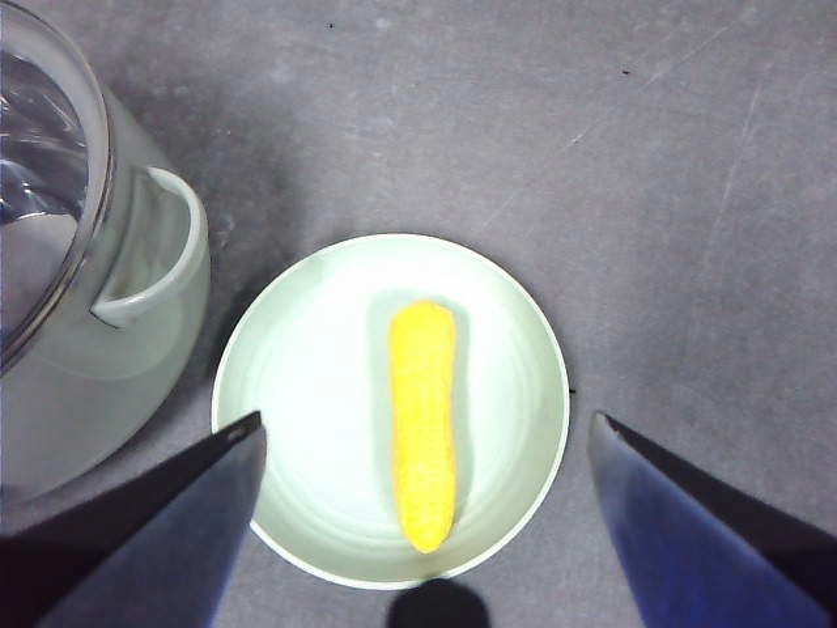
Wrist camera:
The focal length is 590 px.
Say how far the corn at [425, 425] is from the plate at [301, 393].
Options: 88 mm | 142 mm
88 mm

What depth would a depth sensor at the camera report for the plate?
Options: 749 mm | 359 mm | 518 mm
359 mm

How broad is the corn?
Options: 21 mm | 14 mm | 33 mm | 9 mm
33 mm

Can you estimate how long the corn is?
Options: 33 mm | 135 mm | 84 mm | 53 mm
135 mm

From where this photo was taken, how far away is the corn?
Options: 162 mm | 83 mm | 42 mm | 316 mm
316 mm

